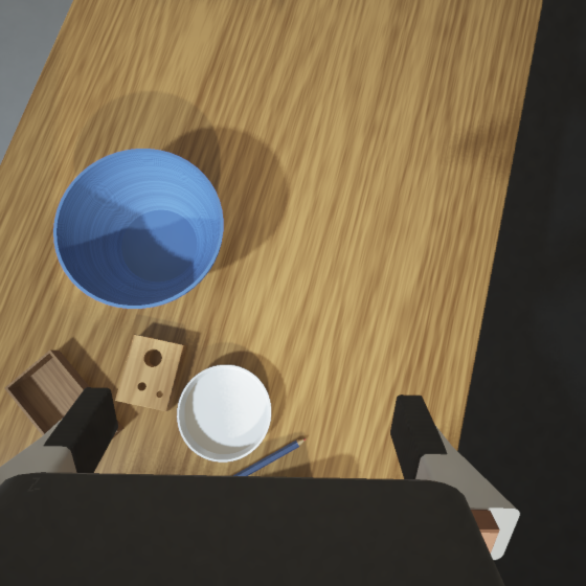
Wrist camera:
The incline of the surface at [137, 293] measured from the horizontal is 56°.
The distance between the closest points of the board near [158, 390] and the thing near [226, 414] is 9 mm.
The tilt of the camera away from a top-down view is 10°.
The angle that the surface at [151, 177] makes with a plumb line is 30°.
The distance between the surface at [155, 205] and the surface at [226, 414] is 230 mm.
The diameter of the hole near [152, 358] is 18 mm.
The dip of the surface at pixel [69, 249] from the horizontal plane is 72°.
